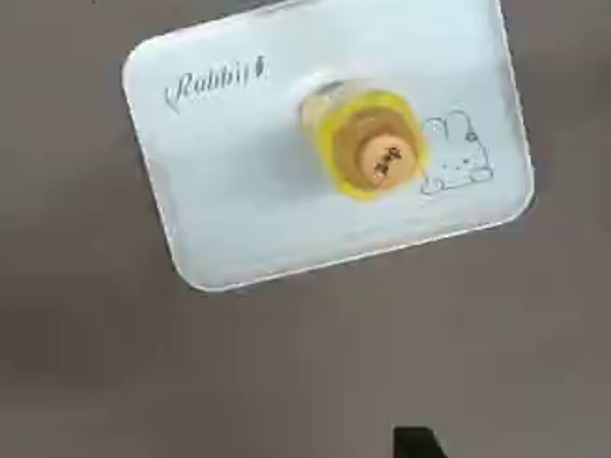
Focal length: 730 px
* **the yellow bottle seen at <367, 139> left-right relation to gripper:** right
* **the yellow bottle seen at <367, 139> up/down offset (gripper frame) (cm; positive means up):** 5
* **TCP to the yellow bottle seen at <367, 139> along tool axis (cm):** 24
